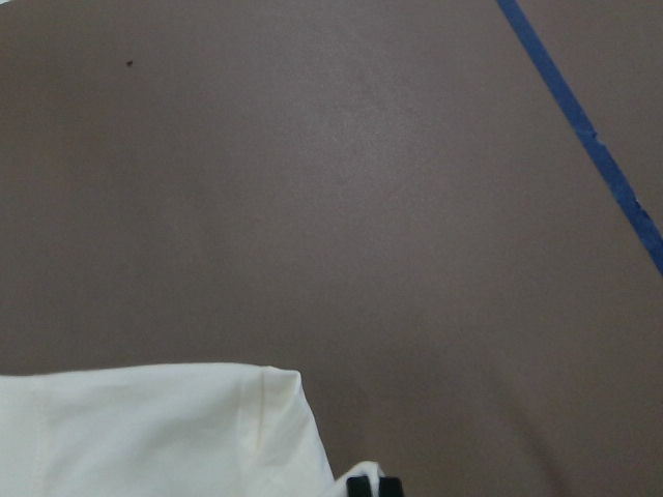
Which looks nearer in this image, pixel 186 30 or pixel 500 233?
pixel 500 233

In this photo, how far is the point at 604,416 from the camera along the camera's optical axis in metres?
0.212

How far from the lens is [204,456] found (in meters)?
0.209

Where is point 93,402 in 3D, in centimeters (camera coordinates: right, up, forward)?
(-11.1, -7.2, 22.2)

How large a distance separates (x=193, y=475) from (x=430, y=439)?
0.345 feet

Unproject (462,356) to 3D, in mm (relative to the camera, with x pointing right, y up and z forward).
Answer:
(61, -51, 224)

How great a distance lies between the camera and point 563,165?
0.246 metres

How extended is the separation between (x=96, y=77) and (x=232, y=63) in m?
0.082

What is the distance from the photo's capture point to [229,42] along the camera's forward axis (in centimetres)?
28.3

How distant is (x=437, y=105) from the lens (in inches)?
10.29

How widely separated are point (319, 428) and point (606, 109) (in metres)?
0.220

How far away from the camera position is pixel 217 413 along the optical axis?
21.3 cm

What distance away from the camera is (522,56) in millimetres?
266

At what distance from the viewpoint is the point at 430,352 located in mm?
225

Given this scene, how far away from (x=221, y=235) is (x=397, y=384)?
11.6 cm

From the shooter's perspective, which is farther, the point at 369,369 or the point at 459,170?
the point at 459,170

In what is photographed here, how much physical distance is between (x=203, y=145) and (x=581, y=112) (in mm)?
204

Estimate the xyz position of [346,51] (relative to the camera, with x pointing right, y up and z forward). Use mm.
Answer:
(8, 113, 275)

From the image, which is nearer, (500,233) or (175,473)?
(175,473)

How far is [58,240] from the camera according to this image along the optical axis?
0.256m

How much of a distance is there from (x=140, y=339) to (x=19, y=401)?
62mm

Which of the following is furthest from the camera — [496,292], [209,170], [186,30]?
[186,30]

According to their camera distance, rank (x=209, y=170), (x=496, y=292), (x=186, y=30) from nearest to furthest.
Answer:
(x=496, y=292) < (x=209, y=170) < (x=186, y=30)
